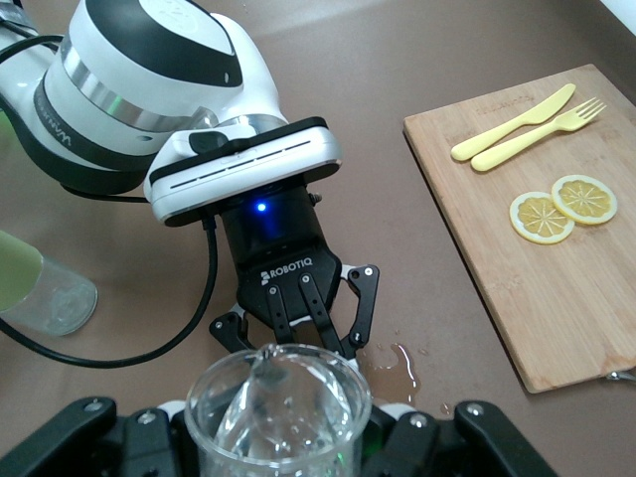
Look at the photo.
(1) Given 660 millimetres, is the small puddle at pixel (400, 365) nearer the camera than that?
Solution: yep
(2) If I'm looking through this camera, how far away is the point at (593, 179)?
Solution: 382 millimetres
(3) How much distance separates the camera from the point at (424, 130)?
Solution: 457 millimetres
(4) So how far away from us is the point at (401, 421) in this picture?
Solution: 107 millimetres
